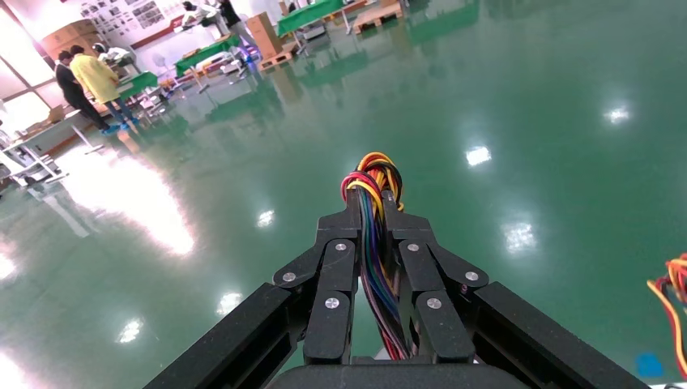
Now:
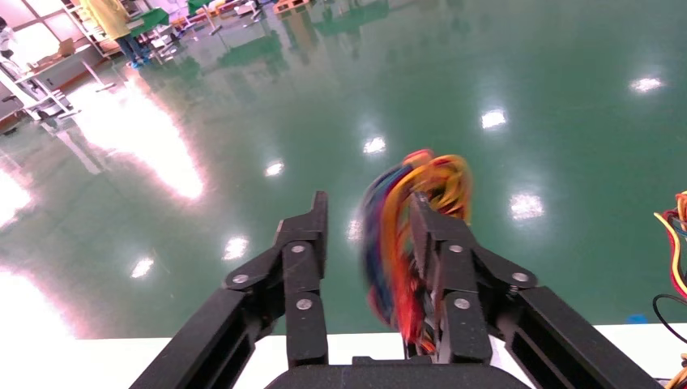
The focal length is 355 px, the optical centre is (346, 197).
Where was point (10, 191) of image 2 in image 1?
out of view
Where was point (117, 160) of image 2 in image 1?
[106, 221]
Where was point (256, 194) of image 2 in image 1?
[248, 248]
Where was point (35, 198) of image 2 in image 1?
[18, 267]
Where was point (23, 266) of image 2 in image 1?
[1, 343]
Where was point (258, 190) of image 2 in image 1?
[250, 243]
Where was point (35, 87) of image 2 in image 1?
[23, 153]
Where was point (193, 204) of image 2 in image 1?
[183, 264]
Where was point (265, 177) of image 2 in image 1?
[257, 230]
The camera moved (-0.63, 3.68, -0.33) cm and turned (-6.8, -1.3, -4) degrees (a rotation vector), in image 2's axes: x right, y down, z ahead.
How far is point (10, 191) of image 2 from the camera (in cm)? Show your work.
In image 1: out of view, so can't triangulate
Estimated depth: about 379.6 cm
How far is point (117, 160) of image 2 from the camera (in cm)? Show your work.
In image 1: (106, 221)
Lens distortion: small
Without the rotation = (106, 221) rotated by (6.8, 1.3, 4) degrees = (118, 162)
Disparity in y = 162 - 160 = 2 px, too small to triangulate
Estimated depth: about 349.5 cm
